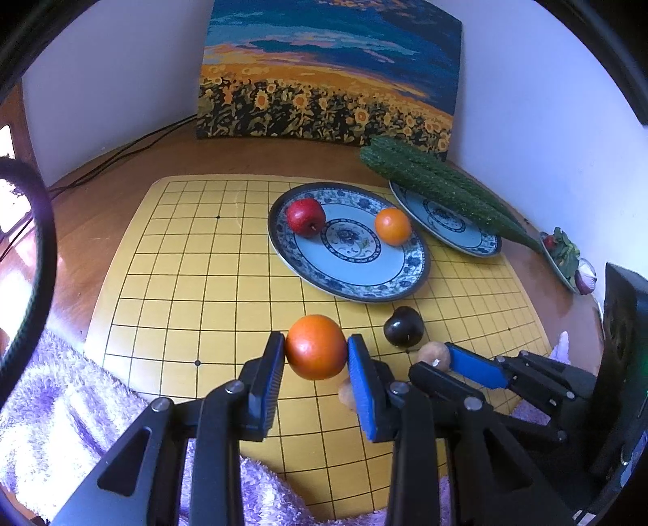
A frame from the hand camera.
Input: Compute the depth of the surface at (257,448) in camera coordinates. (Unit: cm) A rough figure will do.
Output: ~11 cm.
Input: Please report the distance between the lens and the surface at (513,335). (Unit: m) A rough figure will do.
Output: ~0.19 m.
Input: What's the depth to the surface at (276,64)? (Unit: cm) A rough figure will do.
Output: ~28 cm.
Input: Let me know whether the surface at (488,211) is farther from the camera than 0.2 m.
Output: Yes.
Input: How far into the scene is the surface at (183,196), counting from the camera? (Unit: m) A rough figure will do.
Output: ~0.23 m.
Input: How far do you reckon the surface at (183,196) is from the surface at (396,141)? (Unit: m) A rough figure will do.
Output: ~0.28 m.
